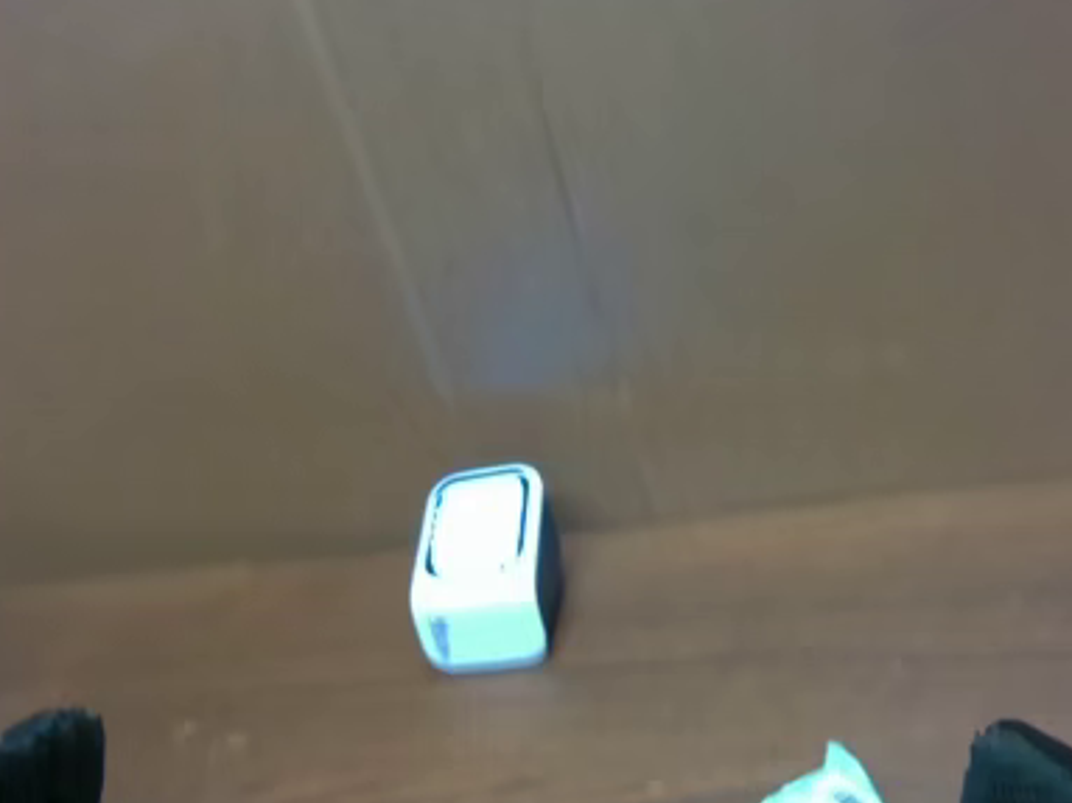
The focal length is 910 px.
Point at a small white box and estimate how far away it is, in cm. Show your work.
Position in the image: (491, 549)
Endpoints: (478, 472), (492, 670)
Size in the image = sqrt((492 - 478)^2 + (670 - 472)^2) = 198 px
True size ≈ 14.2 cm
Distance from the camera = focal length * true size / size in the image = 910 * 14.2 / 198 = 65.3 cm
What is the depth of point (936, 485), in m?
0.65
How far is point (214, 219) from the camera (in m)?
0.70
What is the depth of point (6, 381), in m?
0.87
